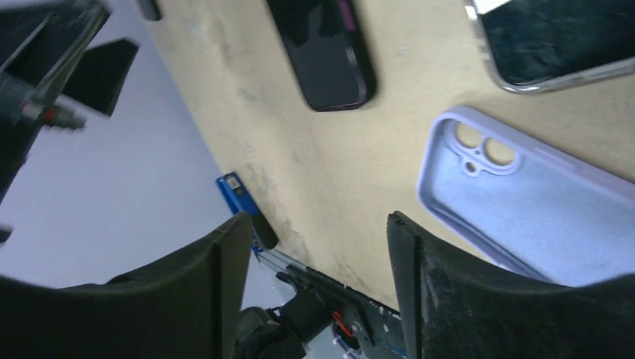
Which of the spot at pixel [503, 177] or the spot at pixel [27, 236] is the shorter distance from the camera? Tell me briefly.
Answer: Closer: the spot at pixel [503, 177]
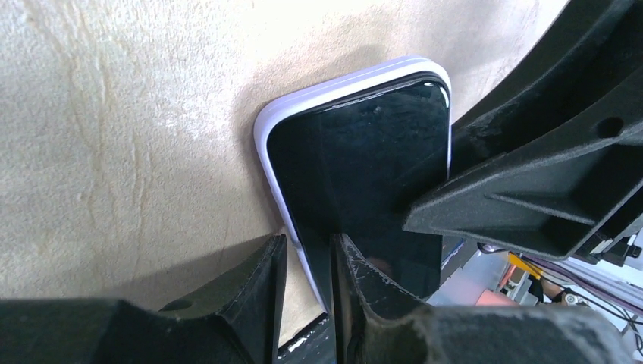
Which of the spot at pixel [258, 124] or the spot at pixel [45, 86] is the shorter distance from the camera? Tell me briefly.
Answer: Closer: the spot at pixel [45, 86]
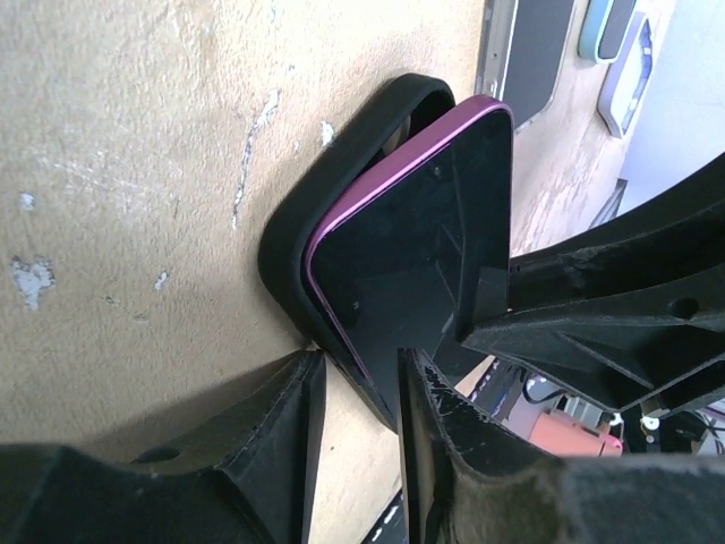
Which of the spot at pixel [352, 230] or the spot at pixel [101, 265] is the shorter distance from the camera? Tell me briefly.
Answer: Closer: the spot at pixel [101, 265]
